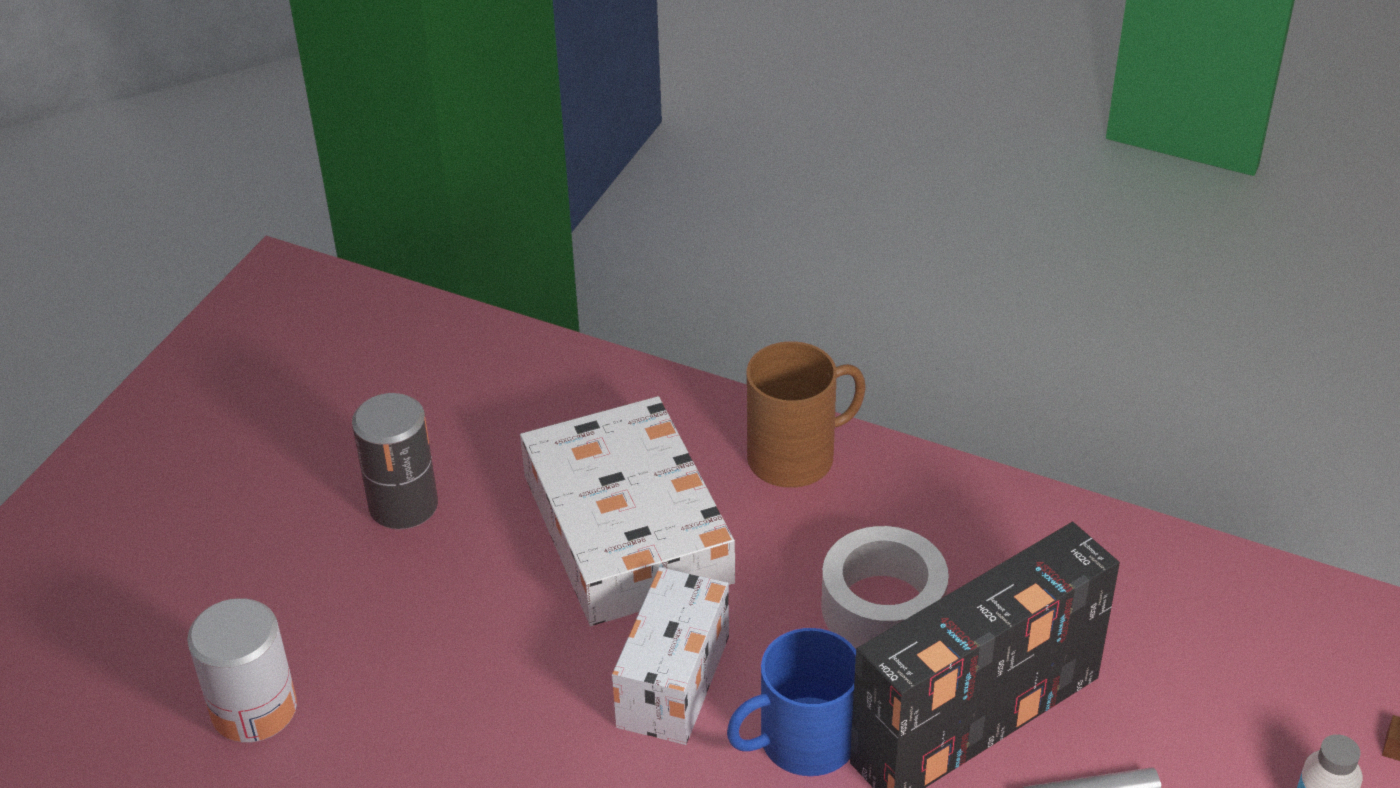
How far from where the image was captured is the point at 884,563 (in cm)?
183.5

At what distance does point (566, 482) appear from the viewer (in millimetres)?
1858

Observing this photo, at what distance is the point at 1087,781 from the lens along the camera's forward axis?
5.406 ft

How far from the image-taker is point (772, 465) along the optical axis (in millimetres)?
1914

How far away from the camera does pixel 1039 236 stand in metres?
3.536

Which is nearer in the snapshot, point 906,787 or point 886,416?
point 906,787

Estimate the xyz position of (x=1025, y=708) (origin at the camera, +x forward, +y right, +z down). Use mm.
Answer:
(1703, 275, 266)

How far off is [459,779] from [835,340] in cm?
176.0

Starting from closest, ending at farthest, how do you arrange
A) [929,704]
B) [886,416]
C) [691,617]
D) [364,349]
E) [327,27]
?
[929,704] → [691,617] → [364,349] → [327,27] → [886,416]

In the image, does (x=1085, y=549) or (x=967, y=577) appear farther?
(x=967, y=577)

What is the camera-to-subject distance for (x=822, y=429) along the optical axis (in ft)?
6.204

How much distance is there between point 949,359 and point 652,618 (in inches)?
65.90

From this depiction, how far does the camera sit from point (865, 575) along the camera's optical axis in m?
1.843

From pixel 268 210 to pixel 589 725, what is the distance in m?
2.110

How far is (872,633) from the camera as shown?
5.777 ft

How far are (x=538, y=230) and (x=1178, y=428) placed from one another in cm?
105.5

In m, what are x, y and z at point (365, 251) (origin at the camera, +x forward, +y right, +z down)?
(2.861, -0.474, -0.202)

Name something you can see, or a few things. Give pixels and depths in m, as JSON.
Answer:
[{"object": "can", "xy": [242, 670], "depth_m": 1.656}]
